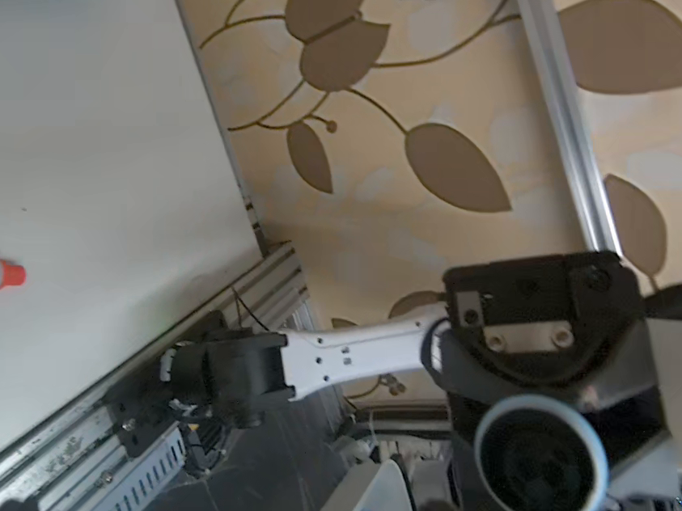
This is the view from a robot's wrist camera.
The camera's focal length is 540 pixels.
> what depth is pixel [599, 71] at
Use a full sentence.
The distance from the camera to pixel [599, 71] is 628 millimeters.
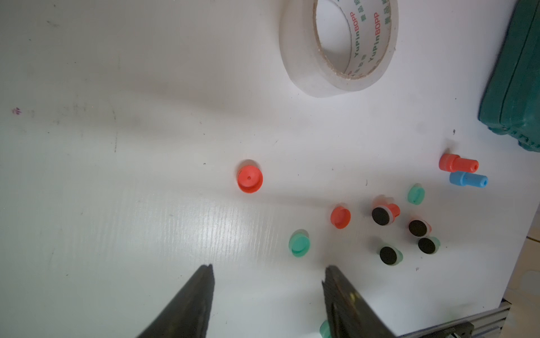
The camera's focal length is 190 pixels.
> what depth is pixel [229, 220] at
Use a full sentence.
The distance from the camera to pixel [229, 220] is 197 millimeters.
